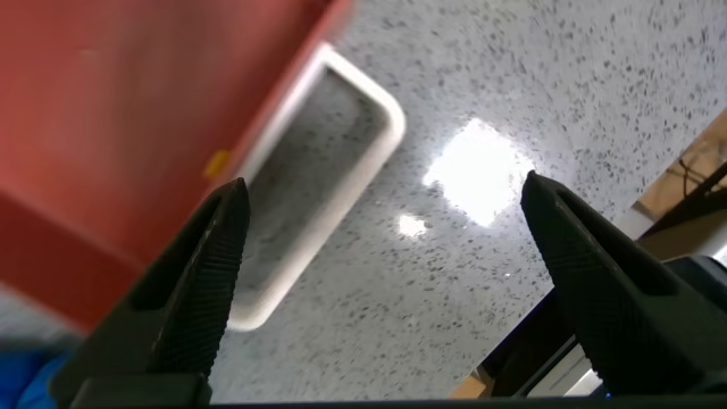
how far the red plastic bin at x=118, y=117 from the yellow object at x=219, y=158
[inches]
It's about 2.4 inches.
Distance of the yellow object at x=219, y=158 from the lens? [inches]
Around 8.2 inches.
